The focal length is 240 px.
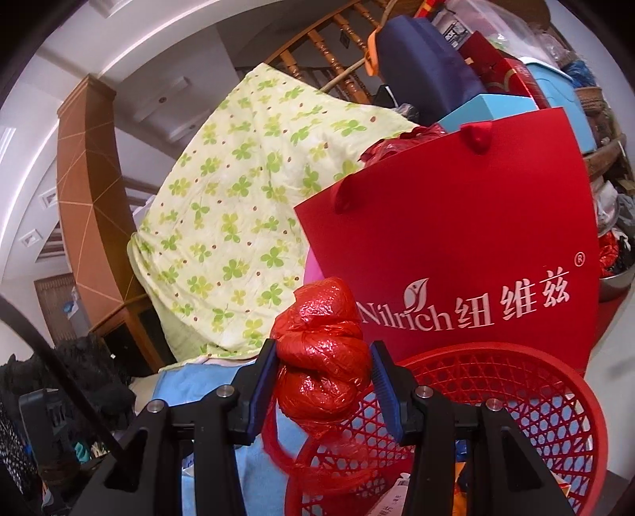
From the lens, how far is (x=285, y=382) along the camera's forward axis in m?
0.110

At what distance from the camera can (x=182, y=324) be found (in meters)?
1.099

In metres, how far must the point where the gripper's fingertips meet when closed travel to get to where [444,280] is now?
0.130

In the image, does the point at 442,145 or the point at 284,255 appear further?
the point at 284,255

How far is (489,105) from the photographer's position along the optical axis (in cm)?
28.0

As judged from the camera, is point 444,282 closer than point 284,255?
Yes

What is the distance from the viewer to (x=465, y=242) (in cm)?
17.1

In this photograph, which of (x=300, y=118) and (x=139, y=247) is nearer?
(x=300, y=118)

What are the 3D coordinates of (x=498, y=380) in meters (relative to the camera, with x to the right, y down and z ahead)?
(0.170, 0.097, 0.175)

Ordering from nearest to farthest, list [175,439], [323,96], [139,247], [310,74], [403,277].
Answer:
[175,439], [403,277], [323,96], [139,247], [310,74]

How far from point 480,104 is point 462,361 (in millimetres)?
449

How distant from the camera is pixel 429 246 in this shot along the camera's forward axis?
0.622 feet

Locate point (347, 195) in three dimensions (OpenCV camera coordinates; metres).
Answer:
(0.023, -0.077, 0.209)

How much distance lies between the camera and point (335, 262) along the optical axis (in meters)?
0.291

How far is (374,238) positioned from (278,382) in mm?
159

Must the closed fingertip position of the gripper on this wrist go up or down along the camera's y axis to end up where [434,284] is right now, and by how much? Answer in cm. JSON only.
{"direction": "up", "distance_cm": 3.3}

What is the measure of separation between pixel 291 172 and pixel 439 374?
750mm

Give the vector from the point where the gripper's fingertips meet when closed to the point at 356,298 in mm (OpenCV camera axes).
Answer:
(41, -15, 165)

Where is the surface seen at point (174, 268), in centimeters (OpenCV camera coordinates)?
(-73.2, -6.2, 106.0)

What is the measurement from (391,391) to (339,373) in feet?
0.095

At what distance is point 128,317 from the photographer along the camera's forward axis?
3.000ft

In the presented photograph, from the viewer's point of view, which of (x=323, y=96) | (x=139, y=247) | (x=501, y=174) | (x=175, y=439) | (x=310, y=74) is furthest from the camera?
(x=310, y=74)

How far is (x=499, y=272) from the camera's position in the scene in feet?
0.543

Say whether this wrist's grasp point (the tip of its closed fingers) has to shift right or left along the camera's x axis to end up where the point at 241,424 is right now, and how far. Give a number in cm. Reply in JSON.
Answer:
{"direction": "left", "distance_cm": 2.7}

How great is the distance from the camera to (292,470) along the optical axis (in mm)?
145

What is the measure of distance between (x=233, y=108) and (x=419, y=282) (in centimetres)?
134.6

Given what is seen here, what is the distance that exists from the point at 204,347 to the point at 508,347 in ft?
3.973
